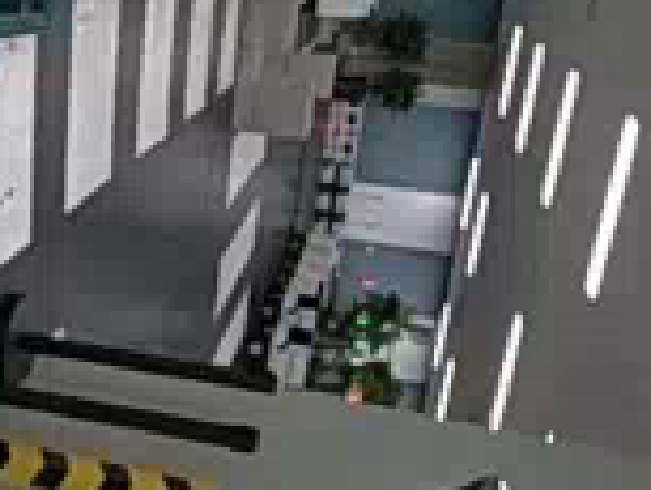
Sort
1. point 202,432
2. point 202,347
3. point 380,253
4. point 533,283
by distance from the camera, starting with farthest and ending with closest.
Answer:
point 380,253
point 533,283
point 202,347
point 202,432

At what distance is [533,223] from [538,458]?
21.368 feet

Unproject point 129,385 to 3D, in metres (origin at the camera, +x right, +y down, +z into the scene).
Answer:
(-0.717, 0.513, 3.292)

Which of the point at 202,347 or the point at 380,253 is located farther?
the point at 380,253

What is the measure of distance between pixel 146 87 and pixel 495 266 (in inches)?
292.08

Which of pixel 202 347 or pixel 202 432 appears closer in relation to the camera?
pixel 202 432

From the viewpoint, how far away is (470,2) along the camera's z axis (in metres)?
14.95

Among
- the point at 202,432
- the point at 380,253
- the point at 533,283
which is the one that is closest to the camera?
the point at 202,432

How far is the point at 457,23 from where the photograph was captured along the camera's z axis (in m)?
15.06

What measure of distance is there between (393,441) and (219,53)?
339.2 cm

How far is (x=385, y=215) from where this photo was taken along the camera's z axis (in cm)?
1593.1

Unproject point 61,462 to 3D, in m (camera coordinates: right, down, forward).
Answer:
(-0.776, 0.640, 2.619)

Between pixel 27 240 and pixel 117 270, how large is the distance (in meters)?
1.25

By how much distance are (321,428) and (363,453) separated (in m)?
0.18

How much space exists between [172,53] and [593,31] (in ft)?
15.73

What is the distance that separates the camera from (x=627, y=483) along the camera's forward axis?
308.1 centimetres

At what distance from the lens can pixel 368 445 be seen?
3061 millimetres

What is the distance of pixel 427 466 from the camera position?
2.99m

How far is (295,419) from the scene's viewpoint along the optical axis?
10.329ft

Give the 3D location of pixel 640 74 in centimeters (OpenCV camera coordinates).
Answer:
(202.6, -112.4, 654.8)

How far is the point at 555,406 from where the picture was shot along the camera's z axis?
287.47 inches

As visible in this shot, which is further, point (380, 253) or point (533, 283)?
point (380, 253)

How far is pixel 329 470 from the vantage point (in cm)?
287.4
